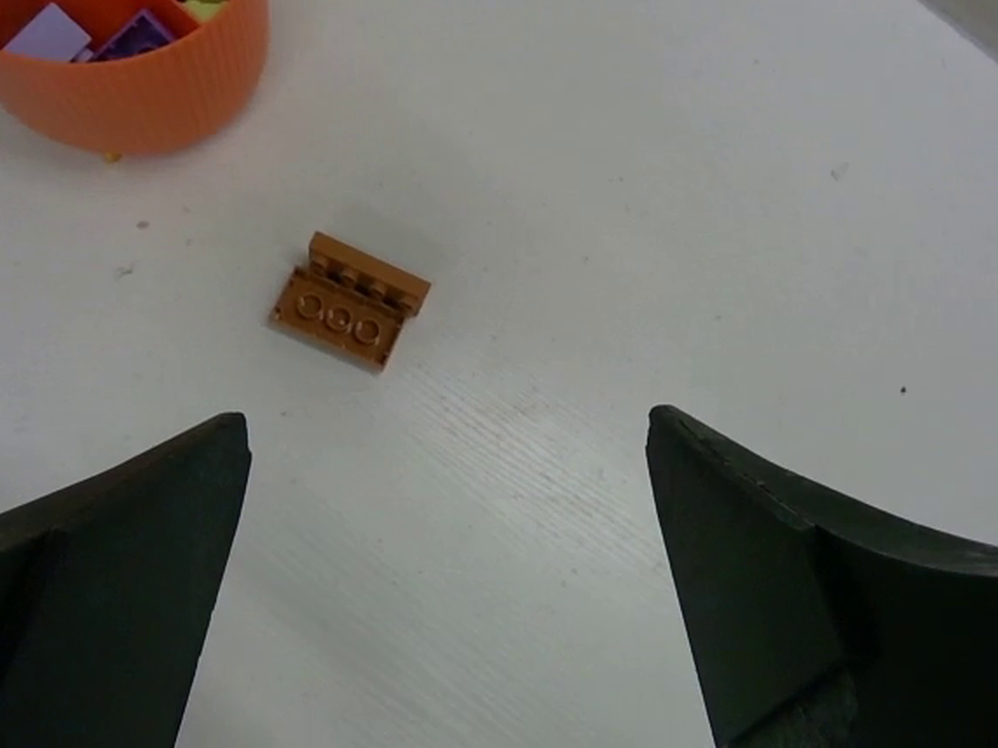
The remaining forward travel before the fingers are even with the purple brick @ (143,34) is 0.210 m.
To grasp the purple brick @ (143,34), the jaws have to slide left.
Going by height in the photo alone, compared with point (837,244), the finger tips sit lower.
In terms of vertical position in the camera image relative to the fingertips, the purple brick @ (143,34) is further up.
